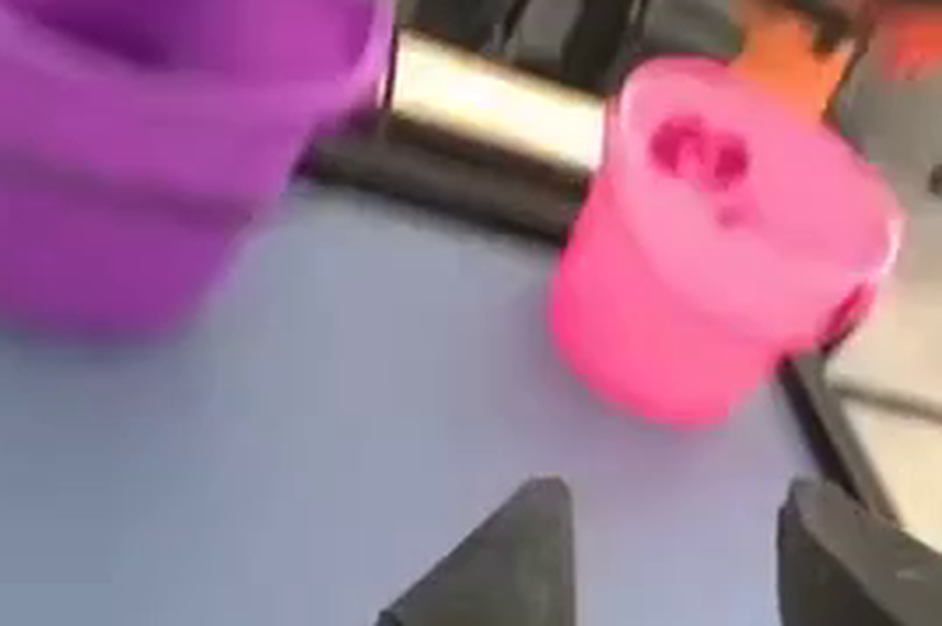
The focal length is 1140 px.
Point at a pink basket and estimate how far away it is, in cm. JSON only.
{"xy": [744, 264], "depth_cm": 47.5}
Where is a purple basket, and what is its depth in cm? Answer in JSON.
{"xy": [134, 33], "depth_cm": 42.8}
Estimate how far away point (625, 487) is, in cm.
49.5
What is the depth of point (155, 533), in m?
0.364
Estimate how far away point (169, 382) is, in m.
0.413
